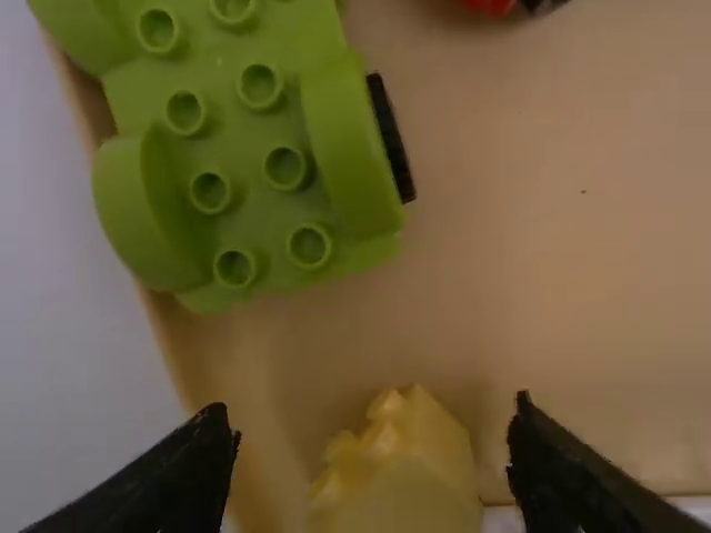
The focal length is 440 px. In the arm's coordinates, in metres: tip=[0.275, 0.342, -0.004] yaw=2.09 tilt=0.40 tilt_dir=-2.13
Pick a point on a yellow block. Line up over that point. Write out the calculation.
Yellow block: pixel (410, 472)
Where the gripper would land: (373, 412)
Error right in the picture ≈ 0.009 m
Error up in the picture ≈ -0.008 m
Picture right, in the arm's axes = (cos(yaw), sin(yaw)) = (cos(2.09), sin(2.09)) = (-0.496, 0.868)
Picture up, in the arm's axes = (-sin(yaw), cos(yaw)) = (-0.868, -0.496)
Move = error right × picture right + error up × picture up = 0.009 × (-0.496, 0.868) + (-0.008) × (-0.868, -0.496) = (0.002, 0.012) m
New position = tip + move = (0.275, 0.342) + (0.002, 0.012) = (0.277, 0.354) m
Length of the move = √(0.002² + 0.012²) = 0.012 m
Lined up already (within 0.02 m)? 0.012 < 0.02, so yes
